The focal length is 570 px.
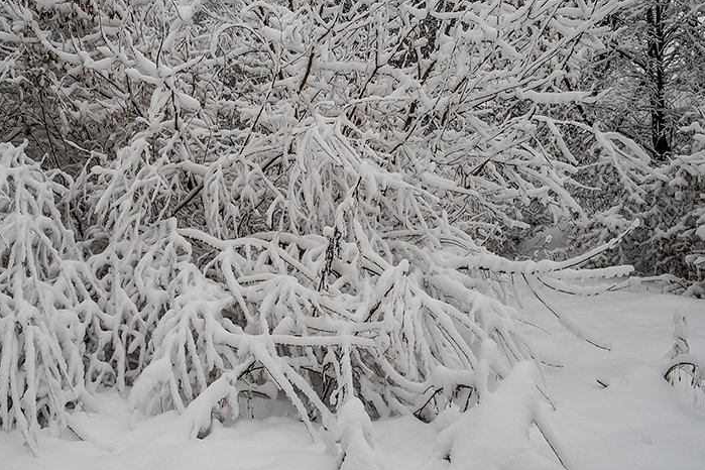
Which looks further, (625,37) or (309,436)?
(625,37)

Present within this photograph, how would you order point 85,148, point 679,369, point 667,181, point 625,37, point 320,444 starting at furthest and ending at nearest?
point 625,37
point 667,181
point 85,148
point 679,369
point 320,444

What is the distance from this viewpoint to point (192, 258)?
305 cm

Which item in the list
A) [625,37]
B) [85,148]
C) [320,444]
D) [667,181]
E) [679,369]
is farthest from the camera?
[625,37]

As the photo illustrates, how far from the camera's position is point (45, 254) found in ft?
8.19

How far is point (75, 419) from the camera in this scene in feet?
6.94

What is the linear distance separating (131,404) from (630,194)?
4.13 meters

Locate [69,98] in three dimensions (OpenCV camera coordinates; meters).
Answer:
(-1.87, -0.90, 3.49)

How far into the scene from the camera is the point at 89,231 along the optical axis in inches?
117

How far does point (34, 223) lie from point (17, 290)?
0.36 meters

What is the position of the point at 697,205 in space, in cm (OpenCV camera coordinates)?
(268, -26, 488)

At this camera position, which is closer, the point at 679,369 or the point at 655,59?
the point at 679,369

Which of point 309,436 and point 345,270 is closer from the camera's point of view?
point 309,436

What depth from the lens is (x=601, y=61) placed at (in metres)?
6.69

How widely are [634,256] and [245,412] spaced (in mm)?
4280

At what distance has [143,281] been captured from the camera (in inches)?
104

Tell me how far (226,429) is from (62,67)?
2486mm

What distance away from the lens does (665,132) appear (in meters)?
7.26

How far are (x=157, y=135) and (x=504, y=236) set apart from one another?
364 centimetres

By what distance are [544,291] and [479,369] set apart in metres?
2.97

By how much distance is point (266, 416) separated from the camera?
2.46 m

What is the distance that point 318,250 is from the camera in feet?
9.12

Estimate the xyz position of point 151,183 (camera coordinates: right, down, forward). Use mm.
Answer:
(-1019, -262, 2763)
